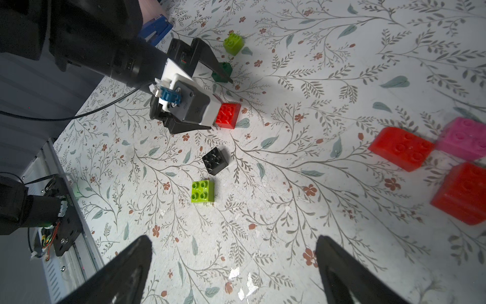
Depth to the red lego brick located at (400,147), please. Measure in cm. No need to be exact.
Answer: 19
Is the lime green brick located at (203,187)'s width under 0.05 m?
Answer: yes
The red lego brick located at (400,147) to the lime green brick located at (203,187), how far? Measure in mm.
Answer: 259
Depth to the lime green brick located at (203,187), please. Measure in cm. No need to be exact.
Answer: 27
